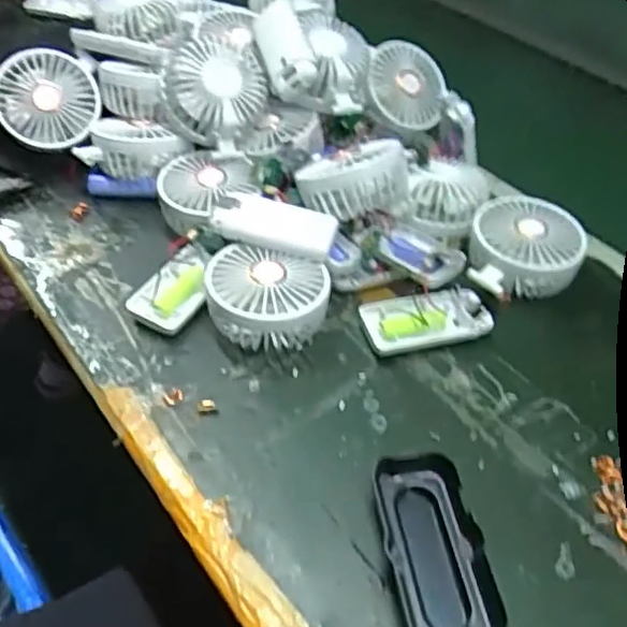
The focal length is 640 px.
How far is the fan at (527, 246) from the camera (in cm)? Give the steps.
Opposite edges: (468, 246), (588, 246)
Real size ≈ 9.4 cm
Size in pixels = 588 - 468 = 120 px
Depth = focal length * real size / size in pixels = 640 * 9.4 / 120 = 50.1 cm
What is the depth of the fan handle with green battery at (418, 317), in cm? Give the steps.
Opposite edges: (364, 333), (488, 309)
Real size ≈ 9.4 cm
Size in pixels = sqrt((488 - 364)^2 + (333 - 309)^2) = 126 px
Depth = focal length * real size / size in pixels = 640 * 9.4 / 126 = 47.7 cm
